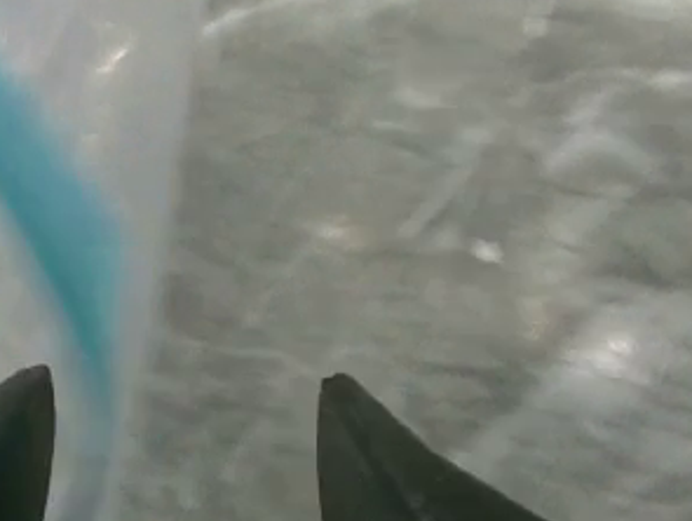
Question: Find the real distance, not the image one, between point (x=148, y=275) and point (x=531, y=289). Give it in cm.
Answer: 12.6 centimetres

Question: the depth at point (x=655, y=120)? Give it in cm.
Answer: 21.3 centimetres

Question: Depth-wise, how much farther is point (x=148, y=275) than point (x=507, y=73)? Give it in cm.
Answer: 6.8 centimetres

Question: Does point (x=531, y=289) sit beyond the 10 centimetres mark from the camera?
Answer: yep

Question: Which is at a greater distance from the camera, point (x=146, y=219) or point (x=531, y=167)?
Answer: point (x=146, y=219)

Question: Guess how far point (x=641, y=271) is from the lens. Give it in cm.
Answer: 21.9 centimetres

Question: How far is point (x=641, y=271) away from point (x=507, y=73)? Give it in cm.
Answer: 5.5 centimetres

